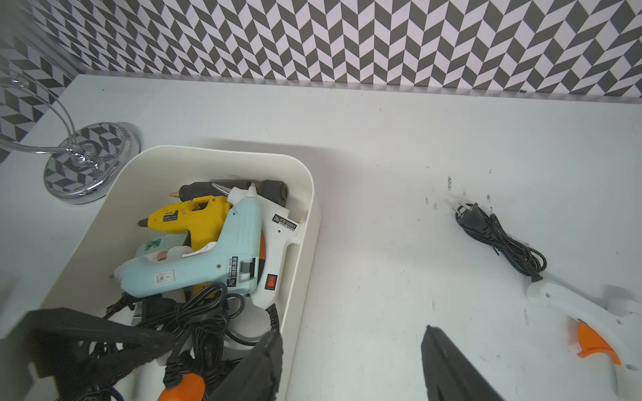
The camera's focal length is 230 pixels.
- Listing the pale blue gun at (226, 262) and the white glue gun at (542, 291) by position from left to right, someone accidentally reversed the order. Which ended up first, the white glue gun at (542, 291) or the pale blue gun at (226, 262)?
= the white glue gun
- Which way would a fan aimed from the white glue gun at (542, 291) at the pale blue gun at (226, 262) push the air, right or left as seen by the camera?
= left
